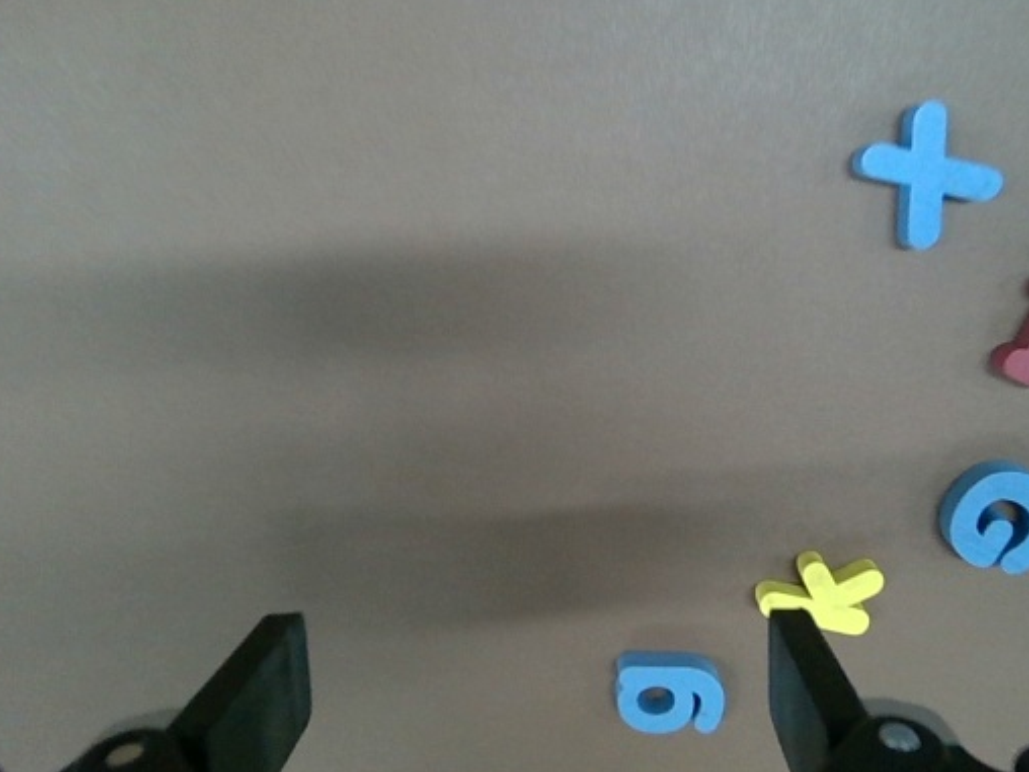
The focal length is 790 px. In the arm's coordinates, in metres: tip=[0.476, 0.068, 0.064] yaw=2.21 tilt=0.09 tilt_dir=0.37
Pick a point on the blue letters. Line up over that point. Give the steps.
Blue letters: pixel (669, 691)
Going straight down, the gripper lands at: (558, 493)
Gap right in the picture ≈ 0.033 m
Gap up in the picture ≈ -0.067 m
Picture right, in the arm's axes = (cos(yaw), sin(yaw)) = (cos(2.21), sin(2.21)) = (-0.597, 0.803)
Picture up, in the arm's axes = (-sin(yaw), cos(yaw)) = (-0.803, -0.597)
Move = gap right × picture right + gap up × picture up = 0.033 × (-0.597, 0.803) + (-0.067) × (-0.803, -0.597) = (0.034, 0.066) m
New position = tip + move = (0.476, 0.068) + (0.034, 0.066) = (0.510, 0.134) m
Length of the move = √(0.034² + 0.066²) = 0.074 m
Lined up to begin with (within 0.02 m)? 0.074 ≥ 0.02, so no
